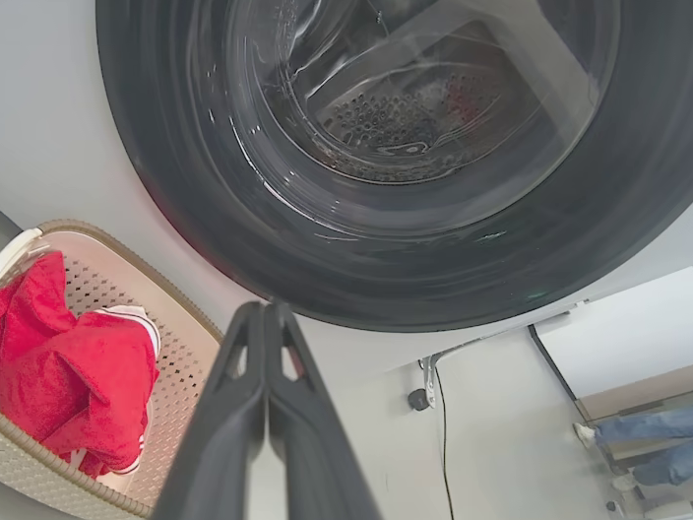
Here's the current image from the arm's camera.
Between point (x=57, y=413) and point (x=97, y=161), the one that comes first in depth is point (x=57, y=413).
In camera coordinates, point (x=14, y=164) has a depth of 42.6 centimeters.
Between point (x=392, y=89) and point (x=182, y=88), the one lying at greater depth is point (x=392, y=89).
The straight-line distance between point (x=529, y=196) and point (x=14, y=164) is 47.4 centimeters.
The distance from the camera to point (x=314, y=221) is 44.9 centimeters.
The camera is separated from point (x=529, y=196) by 41.7 centimeters.
